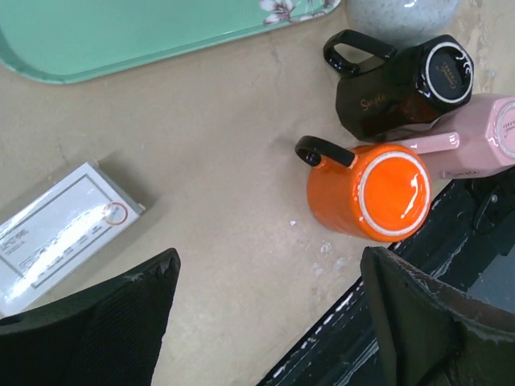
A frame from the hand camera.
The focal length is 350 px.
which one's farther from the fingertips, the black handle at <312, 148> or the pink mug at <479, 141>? pink mug
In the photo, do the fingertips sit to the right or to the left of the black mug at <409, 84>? left
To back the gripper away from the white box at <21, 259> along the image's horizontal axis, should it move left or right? right
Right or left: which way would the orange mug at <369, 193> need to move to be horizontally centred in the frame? left
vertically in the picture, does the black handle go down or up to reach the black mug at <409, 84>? up
